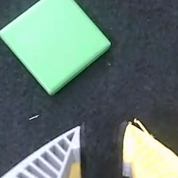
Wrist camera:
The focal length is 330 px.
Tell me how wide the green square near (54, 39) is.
1.3 inches.
